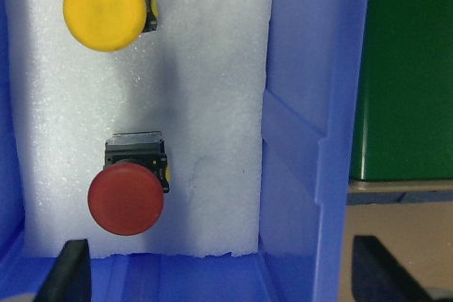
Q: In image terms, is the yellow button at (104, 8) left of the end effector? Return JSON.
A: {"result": true}
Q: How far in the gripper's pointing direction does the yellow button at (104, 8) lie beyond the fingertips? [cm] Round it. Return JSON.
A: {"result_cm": 5}
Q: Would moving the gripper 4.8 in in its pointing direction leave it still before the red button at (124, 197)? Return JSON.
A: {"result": false}
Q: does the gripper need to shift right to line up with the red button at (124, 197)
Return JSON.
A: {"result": false}
